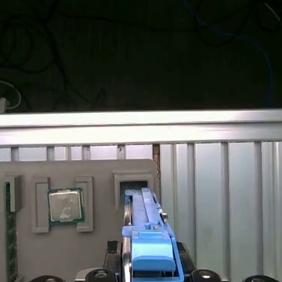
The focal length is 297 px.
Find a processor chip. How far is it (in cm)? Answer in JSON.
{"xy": [65, 206], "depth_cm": 31.2}
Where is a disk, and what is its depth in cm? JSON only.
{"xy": [146, 228], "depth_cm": 15.8}
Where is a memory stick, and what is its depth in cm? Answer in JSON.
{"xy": [9, 233], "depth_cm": 30.2}
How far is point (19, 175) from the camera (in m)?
0.319
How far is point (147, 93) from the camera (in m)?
1.160
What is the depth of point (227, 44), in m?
1.176
